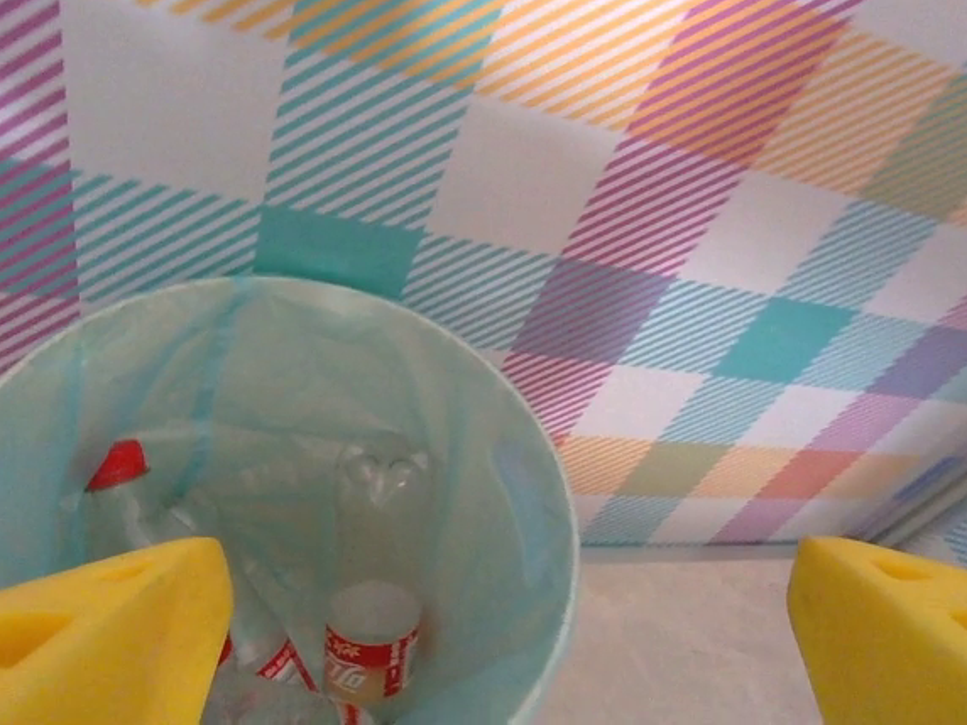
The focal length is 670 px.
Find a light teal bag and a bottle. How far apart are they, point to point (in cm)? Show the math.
Light teal bag: at (240, 379), depth ≈ 37.8 cm
Bottle: at (381, 475), depth ≈ 41.2 cm
Gap in the image plane ≈ 9.7 cm
Depth gap = 41.2 - 37.8 = 3.4 cm
Straight-line distance = √(gap in the image plane² + depth gap²) = √(9.7² + 3.4²) = 10.3 cm
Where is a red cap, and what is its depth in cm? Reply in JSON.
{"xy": [125, 462], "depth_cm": 35.0}
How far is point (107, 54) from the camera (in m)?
0.282
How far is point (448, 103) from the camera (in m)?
0.328
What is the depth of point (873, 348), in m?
0.552
